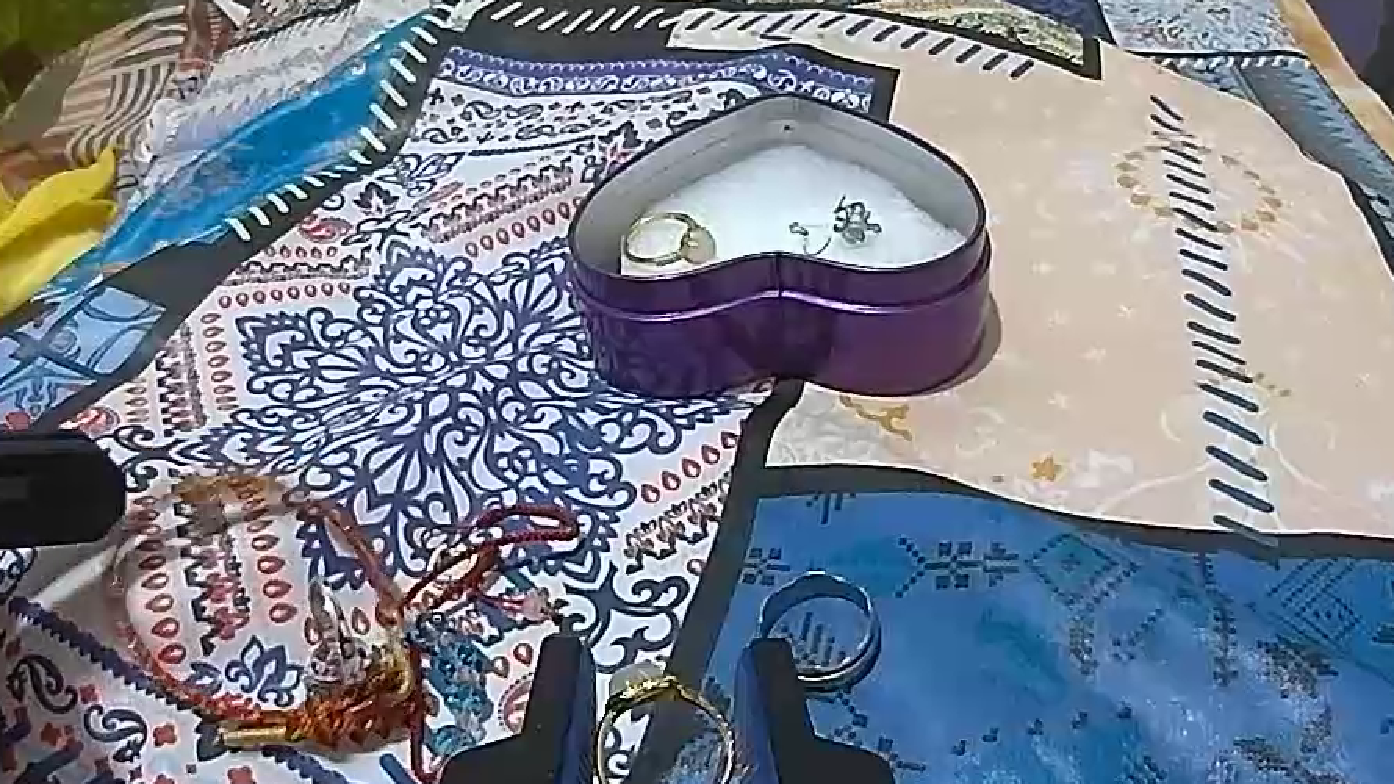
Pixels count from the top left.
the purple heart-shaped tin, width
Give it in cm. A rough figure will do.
Around 10 cm.
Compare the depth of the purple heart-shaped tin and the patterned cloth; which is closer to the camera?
The patterned cloth.
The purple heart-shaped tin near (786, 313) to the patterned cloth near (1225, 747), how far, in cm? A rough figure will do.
Around 13 cm.
